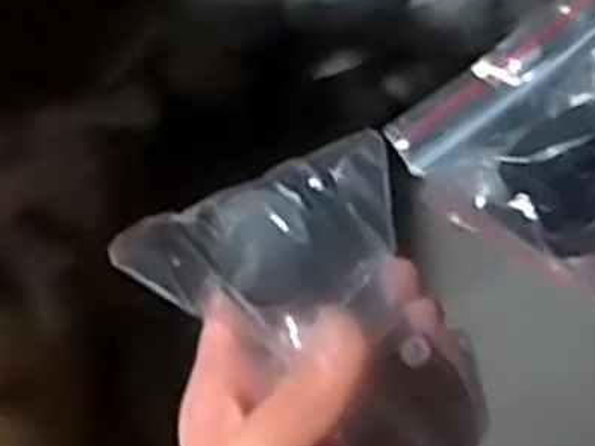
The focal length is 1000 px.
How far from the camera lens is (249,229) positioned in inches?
13.27

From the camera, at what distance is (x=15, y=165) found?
1.110 meters

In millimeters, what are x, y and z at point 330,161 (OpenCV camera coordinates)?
(12, -21, 343)

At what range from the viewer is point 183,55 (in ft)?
3.924

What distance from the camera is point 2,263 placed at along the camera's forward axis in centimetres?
105.2

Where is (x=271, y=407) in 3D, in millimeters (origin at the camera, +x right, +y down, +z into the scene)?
(-7, 54, 300)

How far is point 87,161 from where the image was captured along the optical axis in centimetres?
116.7

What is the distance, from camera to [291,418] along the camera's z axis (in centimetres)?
29.8

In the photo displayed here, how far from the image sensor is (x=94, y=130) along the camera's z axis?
1169 mm

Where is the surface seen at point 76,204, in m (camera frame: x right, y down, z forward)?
(-0.247, -0.022, 1.162)

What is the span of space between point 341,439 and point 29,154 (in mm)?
863

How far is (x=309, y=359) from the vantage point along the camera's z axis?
301 millimetres

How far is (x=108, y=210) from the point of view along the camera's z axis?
46.63 inches
